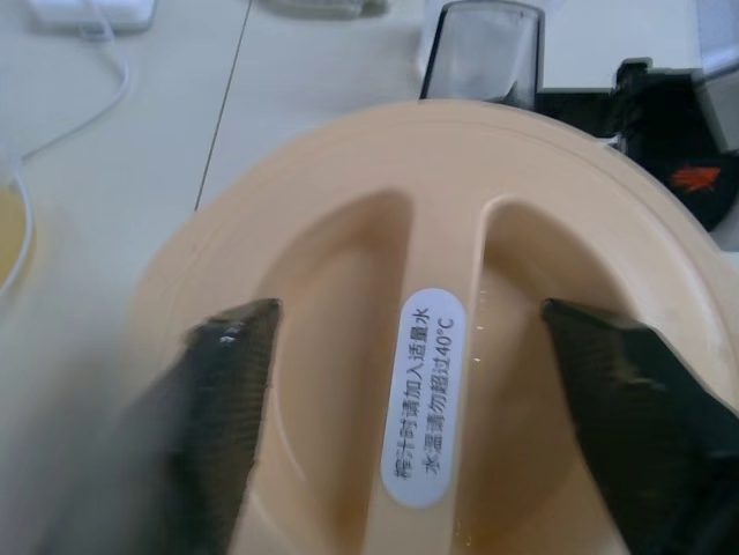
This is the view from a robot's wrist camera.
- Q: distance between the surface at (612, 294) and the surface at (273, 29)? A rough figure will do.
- Estimated: 344 mm.
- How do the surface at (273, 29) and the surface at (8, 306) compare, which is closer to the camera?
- The surface at (8, 306) is nearer.
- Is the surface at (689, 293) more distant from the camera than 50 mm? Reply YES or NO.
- YES
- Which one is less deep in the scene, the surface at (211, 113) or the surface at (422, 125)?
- It's the surface at (422, 125).
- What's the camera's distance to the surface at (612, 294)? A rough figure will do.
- 101 mm or so.
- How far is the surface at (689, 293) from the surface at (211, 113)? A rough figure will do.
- The distance is about 318 mm.
